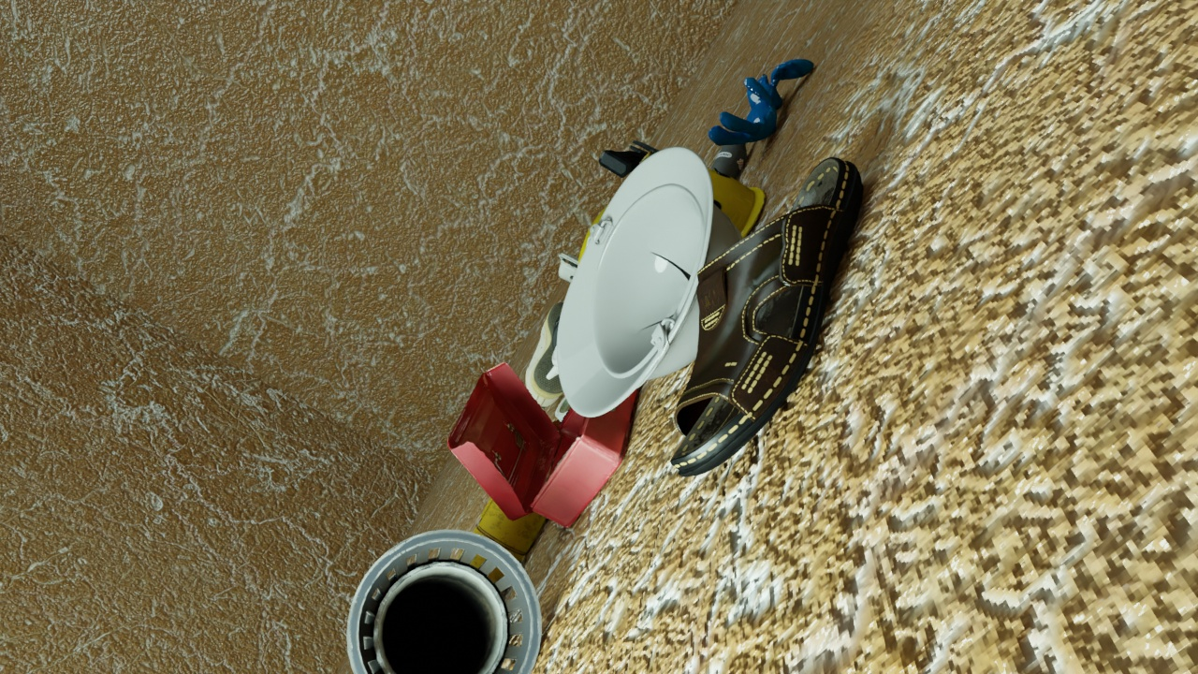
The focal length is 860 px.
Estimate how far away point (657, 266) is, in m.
0.745
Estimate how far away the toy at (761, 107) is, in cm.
106.6
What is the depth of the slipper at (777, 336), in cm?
60.1
